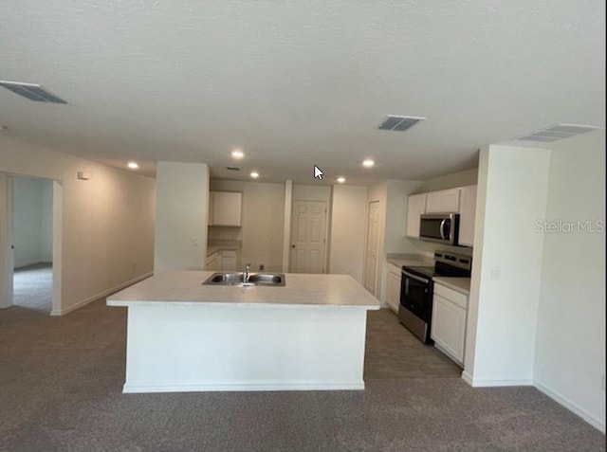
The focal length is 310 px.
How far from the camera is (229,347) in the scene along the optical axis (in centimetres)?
265

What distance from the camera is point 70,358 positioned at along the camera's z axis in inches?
119

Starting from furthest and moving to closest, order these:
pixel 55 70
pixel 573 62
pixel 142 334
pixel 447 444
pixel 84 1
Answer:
pixel 142 334, pixel 447 444, pixel 55 70, pixel 573 62, pixel 84 1

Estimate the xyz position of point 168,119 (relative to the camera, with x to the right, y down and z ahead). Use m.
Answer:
(-1.06, -0.83, 2.42)

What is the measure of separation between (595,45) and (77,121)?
10.9 ft

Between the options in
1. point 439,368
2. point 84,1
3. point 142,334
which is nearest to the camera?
point 84,1

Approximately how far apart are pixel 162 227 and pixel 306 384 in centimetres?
296

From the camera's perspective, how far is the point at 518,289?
110 inches

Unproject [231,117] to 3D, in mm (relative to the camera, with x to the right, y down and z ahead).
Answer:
(-533, -812, 2297)

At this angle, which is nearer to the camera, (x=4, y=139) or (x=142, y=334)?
(x=142, y=334)

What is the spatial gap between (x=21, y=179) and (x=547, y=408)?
34.8ft

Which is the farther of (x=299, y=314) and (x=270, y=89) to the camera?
(x=299, y=314)

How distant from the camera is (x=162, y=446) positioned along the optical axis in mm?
1974

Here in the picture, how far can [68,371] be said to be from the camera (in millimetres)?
2785

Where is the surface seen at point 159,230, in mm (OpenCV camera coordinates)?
(-2033, 67, 4363)

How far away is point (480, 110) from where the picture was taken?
196 centimetres

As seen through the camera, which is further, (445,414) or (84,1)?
(445,414)

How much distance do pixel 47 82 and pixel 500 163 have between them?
11.1ft

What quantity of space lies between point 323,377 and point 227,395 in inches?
32.7

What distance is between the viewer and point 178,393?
255 centimetres

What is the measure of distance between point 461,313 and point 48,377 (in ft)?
12.7

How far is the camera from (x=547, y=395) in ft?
8.81

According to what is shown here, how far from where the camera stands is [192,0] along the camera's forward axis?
44.1 inches
